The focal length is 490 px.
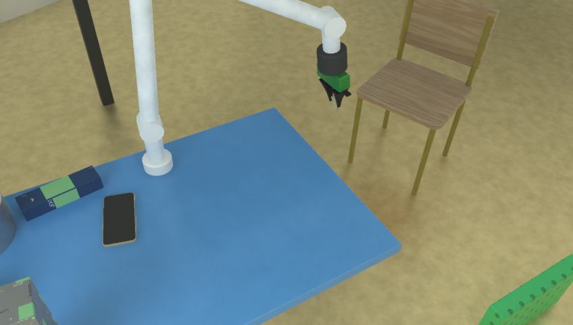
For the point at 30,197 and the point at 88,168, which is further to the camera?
the point at 88,168

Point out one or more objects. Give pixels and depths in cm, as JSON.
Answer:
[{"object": "box", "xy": [59, 193], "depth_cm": 109.1}, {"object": "phone", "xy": [119, 220], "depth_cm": 107.5}]

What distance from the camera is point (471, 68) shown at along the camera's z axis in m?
2.307

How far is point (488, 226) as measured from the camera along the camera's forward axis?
91.62 inches

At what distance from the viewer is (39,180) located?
246.9 cm

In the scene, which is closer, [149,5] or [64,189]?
[149,5]

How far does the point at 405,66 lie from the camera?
249.2 centimetres

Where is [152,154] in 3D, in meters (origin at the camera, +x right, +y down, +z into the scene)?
(-0.320, -0.019, 1.158)

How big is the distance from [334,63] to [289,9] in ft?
0.605

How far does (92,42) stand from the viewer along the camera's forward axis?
2656 mm

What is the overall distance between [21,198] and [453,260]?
177.0cm

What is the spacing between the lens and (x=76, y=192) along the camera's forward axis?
1.115 metres

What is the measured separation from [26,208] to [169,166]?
323 mm

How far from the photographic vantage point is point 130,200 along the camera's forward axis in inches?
44.09

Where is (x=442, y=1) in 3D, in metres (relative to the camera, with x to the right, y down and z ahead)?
(0.715, -0.740, 2.231)

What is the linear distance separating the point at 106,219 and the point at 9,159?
6.063ft

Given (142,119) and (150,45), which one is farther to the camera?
(142,119)

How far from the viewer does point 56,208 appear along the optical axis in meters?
1.105
